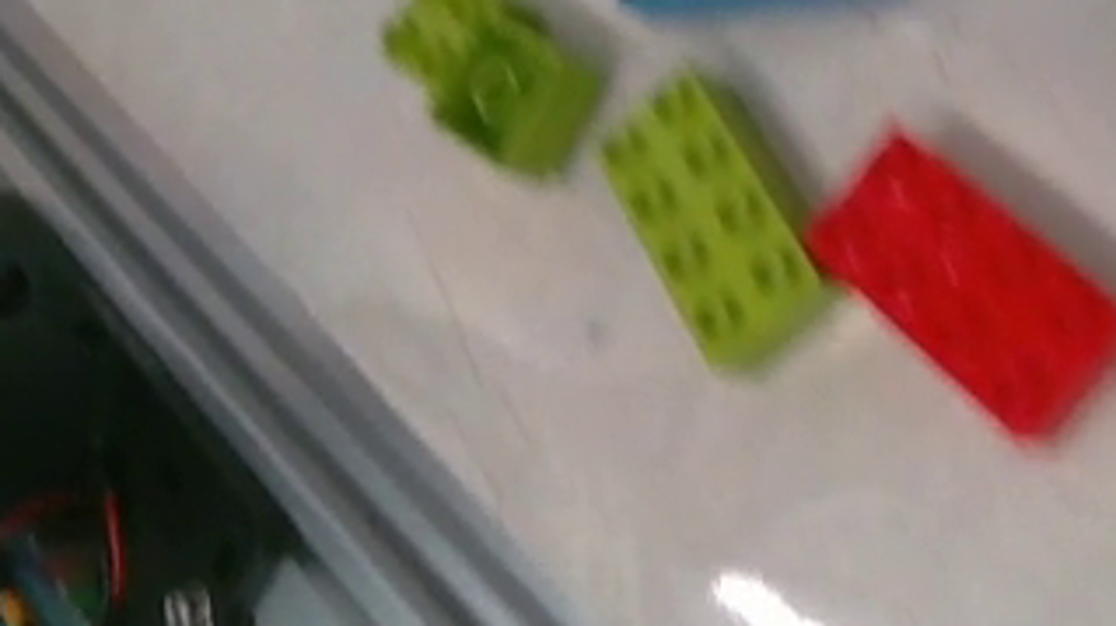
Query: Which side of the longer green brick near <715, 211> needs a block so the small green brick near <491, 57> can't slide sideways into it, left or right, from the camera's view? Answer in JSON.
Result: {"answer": "left"}
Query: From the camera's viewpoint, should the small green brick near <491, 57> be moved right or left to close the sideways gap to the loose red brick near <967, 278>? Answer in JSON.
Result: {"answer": "right"}
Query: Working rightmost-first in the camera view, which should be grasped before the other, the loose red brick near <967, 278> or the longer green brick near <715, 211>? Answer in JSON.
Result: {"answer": "the loose red brick"}
